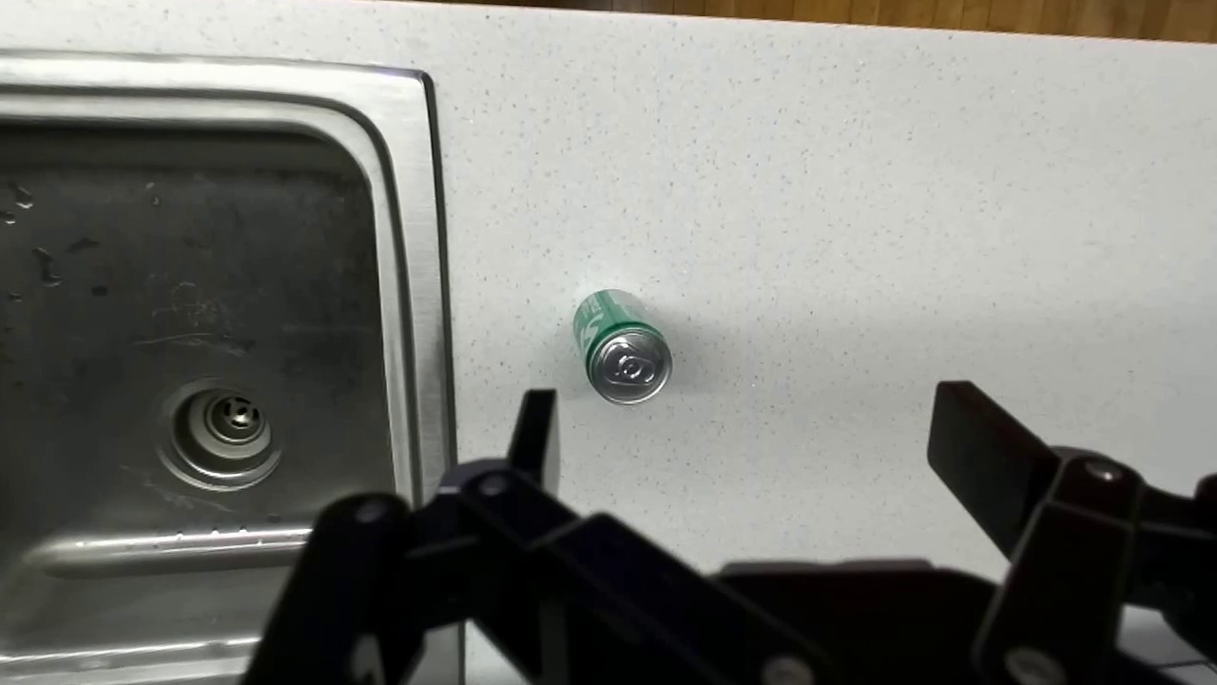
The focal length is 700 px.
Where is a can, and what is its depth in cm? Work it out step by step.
Position in the image: (623, 345)
Edge pixels: (584, 364), (655, 328)
Apparent size = √((655 − 584)² + (364 − 328)²) = 80 px
True size ≈ 5.0 cm
Distance = focal length × true size ÷ apparent size = 700 × 5.0 ÷ 80 = 43.8 cm
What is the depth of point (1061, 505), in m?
0.101
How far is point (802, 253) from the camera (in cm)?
55.2
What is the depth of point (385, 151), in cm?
48.0
